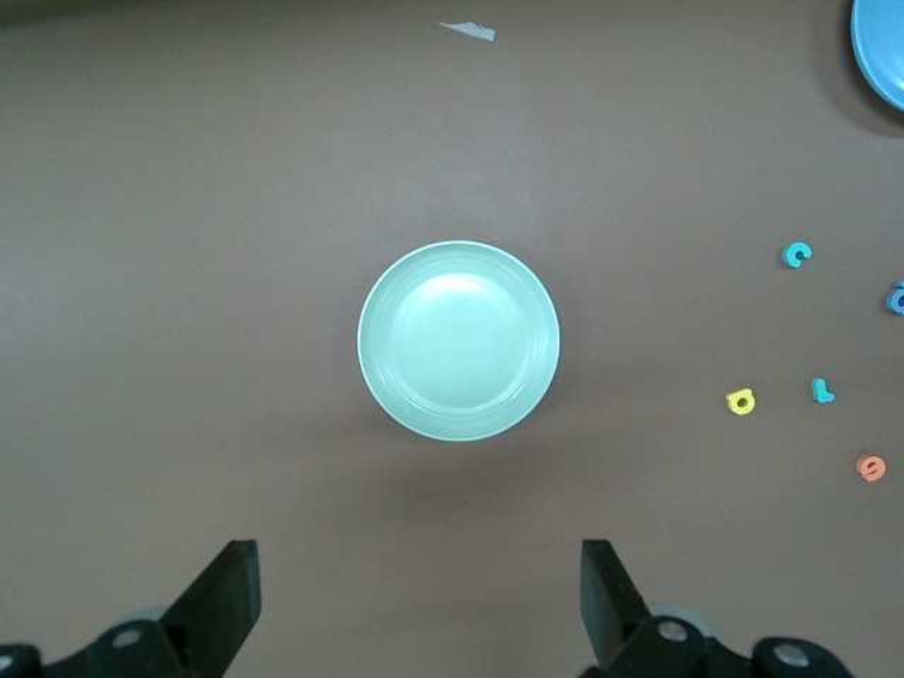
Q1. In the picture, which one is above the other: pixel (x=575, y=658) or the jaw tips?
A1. The jaw tips.

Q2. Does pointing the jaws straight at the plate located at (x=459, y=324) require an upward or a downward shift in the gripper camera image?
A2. Up.

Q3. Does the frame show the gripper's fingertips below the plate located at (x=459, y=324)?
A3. Yes.

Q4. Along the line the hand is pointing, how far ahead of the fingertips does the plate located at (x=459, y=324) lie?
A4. 39.2 cm.

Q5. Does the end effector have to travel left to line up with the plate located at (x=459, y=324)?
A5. No.

